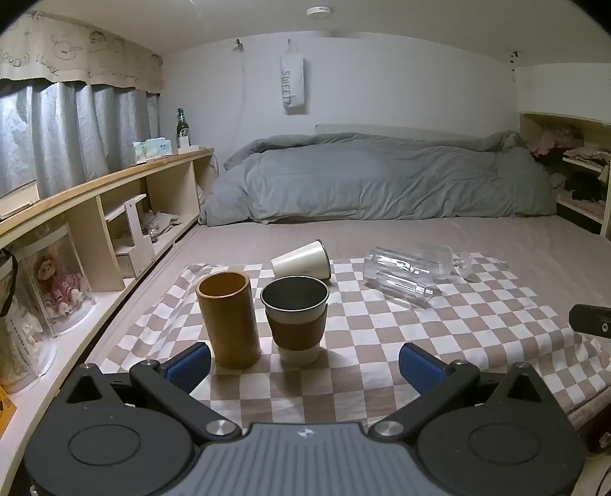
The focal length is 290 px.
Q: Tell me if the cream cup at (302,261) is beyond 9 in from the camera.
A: yes
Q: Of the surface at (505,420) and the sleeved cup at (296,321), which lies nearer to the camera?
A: the surface at (505,420)
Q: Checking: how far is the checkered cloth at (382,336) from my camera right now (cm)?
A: 43 cm
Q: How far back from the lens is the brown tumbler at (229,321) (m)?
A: 0.35 m
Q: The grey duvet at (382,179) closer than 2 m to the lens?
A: yes
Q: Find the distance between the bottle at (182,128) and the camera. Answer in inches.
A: 51 in
